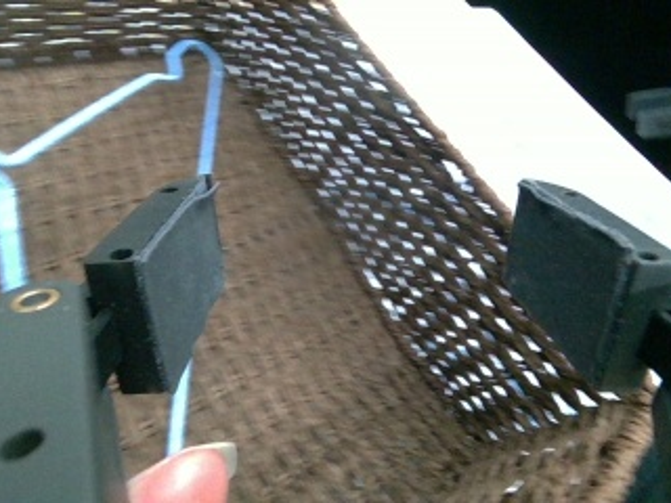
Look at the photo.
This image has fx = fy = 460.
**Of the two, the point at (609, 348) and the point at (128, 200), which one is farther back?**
The point at (128, 200).

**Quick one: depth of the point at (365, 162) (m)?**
0.274 metres.

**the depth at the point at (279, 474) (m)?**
0.219 metres.

